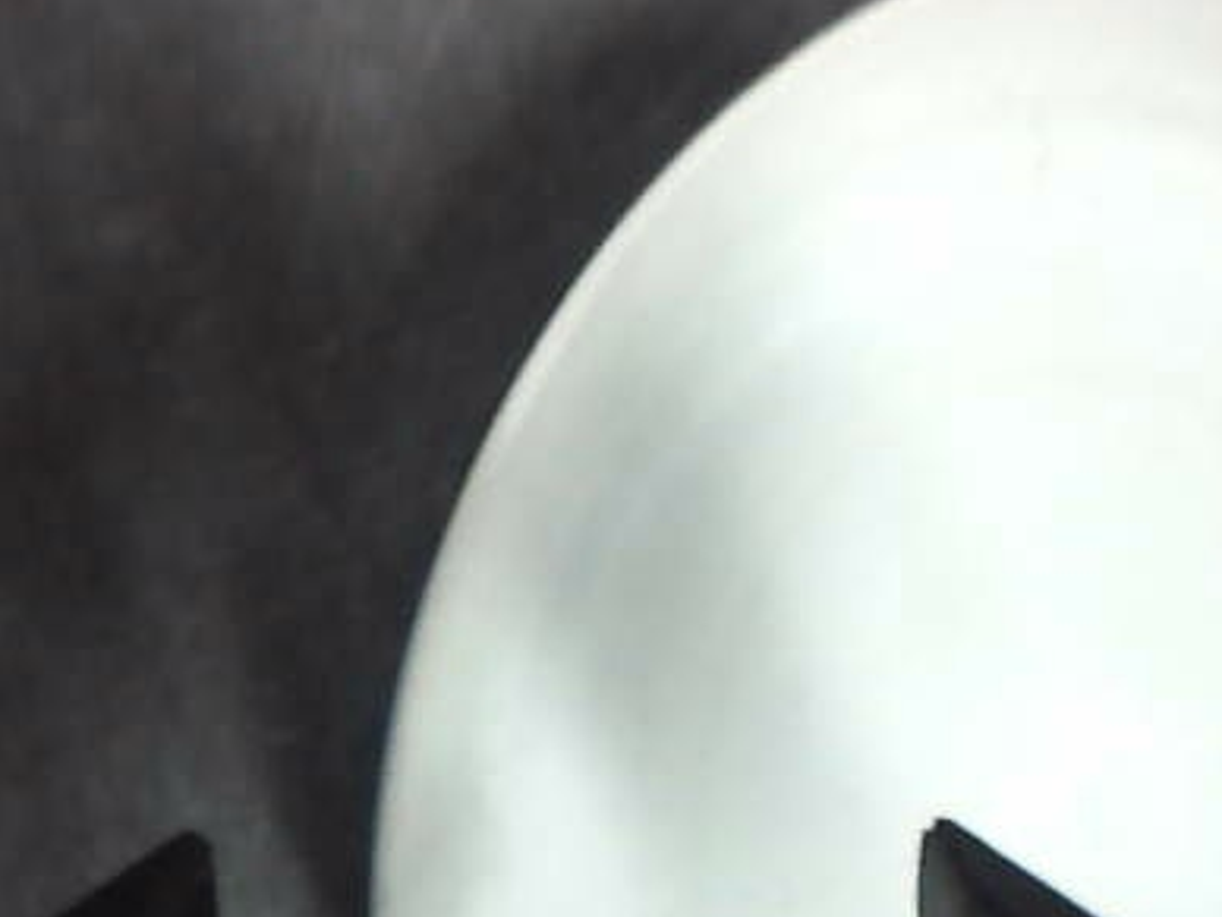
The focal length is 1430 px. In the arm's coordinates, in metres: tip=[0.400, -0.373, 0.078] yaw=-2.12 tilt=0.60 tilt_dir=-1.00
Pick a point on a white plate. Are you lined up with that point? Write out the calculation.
White plate: at (1028, 445)
Going straight down, the gripper lands at: (493, 852)
Error right in the image ≈ 0.076 m
Error up in the image ≈ 0.051 m
Image right, in the arm's axes = (cos(yaw), sin(yaw)) = (cos(-2.12), sin(-2.12)) = (-0.522, -0.853)
Image up, in the arm's axes = (-sin(yaw), cos(yaw)) = (0.853, -0.522)
Move = error right * image right + error up * image up = 0.076 * (-0.522, -0.853) + 0.051 * (0.853, -0.522) = (0.004, -0.091) m
Goal = tip + move = (0.400, -0.373) + (0.004, -0.091) = (0.404, -0.464) m
Distance to move = sqrt(0.004^2 + (-0.091)^2) = 0.091 m
Lined up (within 0.02 m)? 0.091 >= 0.02, so no
